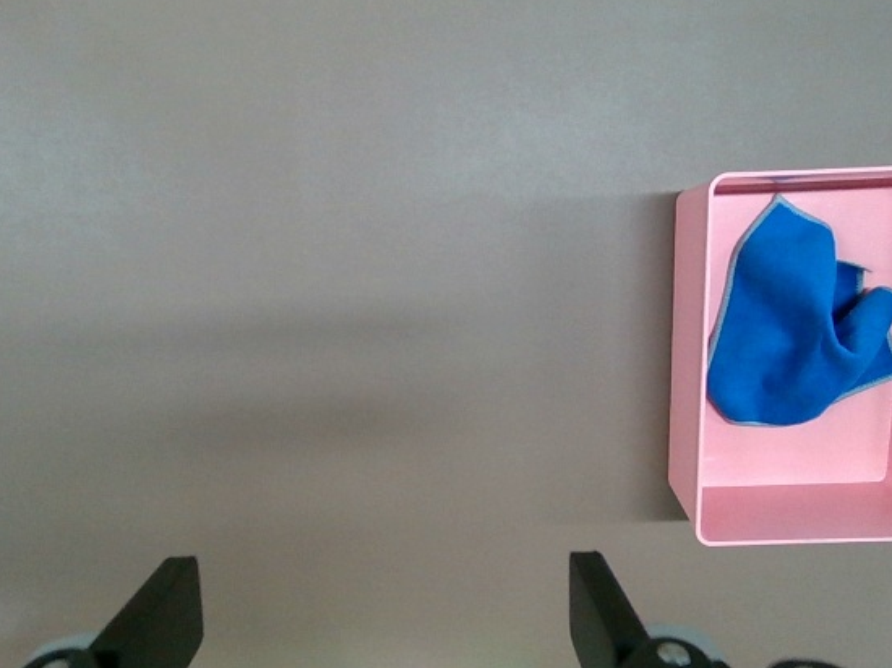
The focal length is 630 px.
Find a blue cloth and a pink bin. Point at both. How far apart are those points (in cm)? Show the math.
Blue cloth: pixel (801, 341), depth ≈ 56.9 cm
Pink bin: pixel (855, 474), depth ≈ 63.7 cm
Difference across the image ≈ 16.8 cm
Depth difference = 63.7 - 56.9 = 6.8 cm
Distance = sqrt(difference across the image^2 + depth difference^2) = sqrt(16.8^2 + 6.8^2) = 18.1 cm
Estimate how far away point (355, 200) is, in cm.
60.4
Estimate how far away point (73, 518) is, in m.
0.677
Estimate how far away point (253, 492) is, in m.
0.664
